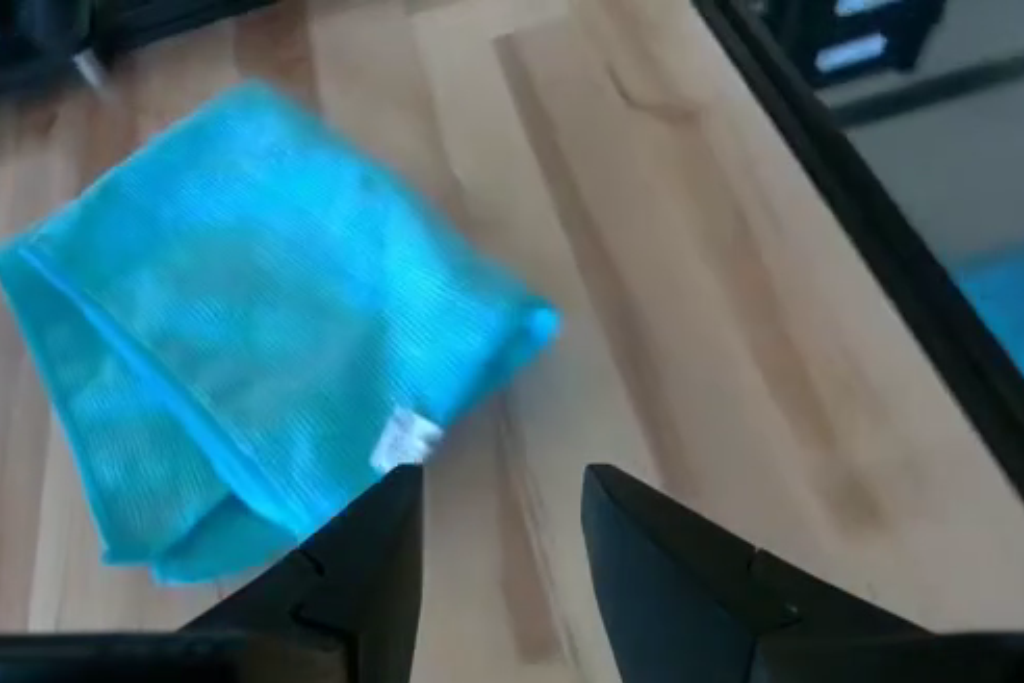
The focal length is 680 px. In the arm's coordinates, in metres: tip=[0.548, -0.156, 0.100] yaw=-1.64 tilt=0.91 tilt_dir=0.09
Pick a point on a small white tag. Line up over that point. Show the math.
Small white tag: at (421, 434)
Spot straight below the gripper: (557, 626)
Offset right in the picture ≈ -0.035 m
Offset up in the picture ≈ 0.051 m
Picture right, in the arm's axes = (cos(yaw), sin(yaw)) = (cos(-1.64), sin(-1.64)) = (-0.069, -0.998)
Picture up, in the arm's axes = (-sin(yaw), cos(yaw)) = (0.998, -0.069)
Move = offset right × picture right + offset up × picture up = -0.035 × (-0.069, -0.998) + 0.051 × (0.998, -0.069) = (0.053, 0.031) m
Goal = tip + move = (0.548, -0.156) + (0.053, 0.031) = (0.601, -0.125) m
Distance to move = √(0.053² + 0.031²) = 0.061 m
Lined up before the move (within 0.02 m)? 0.061 ≥ 0.02, so no
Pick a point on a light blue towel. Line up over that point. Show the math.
Light blue towel: at (261, 305)
Spot straight below the gripper: (557, 626)
Offset right in the picture ≈ -0.092 m
Offset up in the picture ≈ 0.104 m
Picture right, in the arm's axes = (cos(yaw), sin(yaw)) = (cos(-1.64), sin(-1.64)) = (-0.069, -0.998)
Picture up, in the arm's axes = (-sin(yaw), cos(yaw)) = (0.998, -0.069)
Move = offset right × picture right + offset up × picture up = -0.092 × (-0.069, -0.998) + 0.104 × (0.998, -0.069) = (0.110, 0.085) m
Goal = tip + move = (0.548, -0.156) + (0.110, 0.085) = (0.658, -0.071) m
Distance to move = √(0.110² + 0.085²) = 0.139 m
Lined up before the move (within 0.02 m)? 0.139 ≥ 0.02, so no
